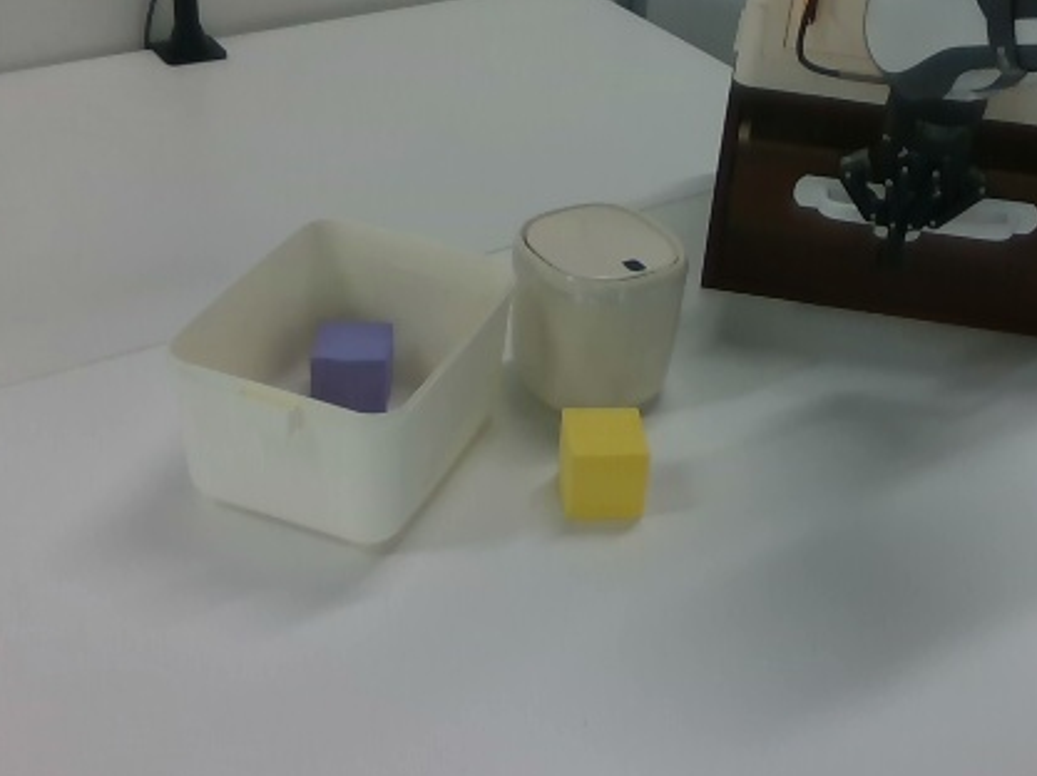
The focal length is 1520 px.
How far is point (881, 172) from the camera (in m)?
1.210
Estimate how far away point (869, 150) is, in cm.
120.0
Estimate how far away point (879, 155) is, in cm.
119.9
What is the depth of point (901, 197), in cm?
121.8
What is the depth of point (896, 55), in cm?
98.5
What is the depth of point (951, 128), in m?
1.150
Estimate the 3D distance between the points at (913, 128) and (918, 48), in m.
0.193
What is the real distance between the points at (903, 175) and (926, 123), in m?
0.062
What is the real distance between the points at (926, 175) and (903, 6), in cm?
25.7
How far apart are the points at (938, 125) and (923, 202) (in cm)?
8.8
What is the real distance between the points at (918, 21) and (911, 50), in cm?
2.1
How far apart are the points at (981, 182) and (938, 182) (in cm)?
3.8
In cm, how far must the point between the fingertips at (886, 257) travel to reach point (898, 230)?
3.6
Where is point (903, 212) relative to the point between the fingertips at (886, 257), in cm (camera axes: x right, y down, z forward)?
0.9, -3.5, -3.0
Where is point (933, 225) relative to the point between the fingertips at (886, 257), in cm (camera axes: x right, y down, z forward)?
3.1, -2.4, -4.1
